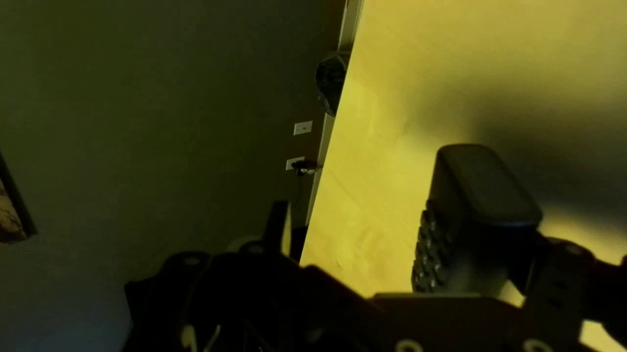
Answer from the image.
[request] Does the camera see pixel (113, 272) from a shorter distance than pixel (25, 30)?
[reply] no
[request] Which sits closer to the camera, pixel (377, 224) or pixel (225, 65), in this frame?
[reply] pixel (377, 224)
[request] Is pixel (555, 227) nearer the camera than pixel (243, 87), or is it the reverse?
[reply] pixel (555, 227)
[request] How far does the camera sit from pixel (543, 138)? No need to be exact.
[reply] 6 in
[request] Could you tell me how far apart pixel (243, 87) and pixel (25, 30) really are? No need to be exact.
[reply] 30 in
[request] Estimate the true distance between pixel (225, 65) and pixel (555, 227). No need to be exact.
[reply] 61 in
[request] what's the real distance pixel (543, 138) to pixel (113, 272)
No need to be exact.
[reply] 77 in
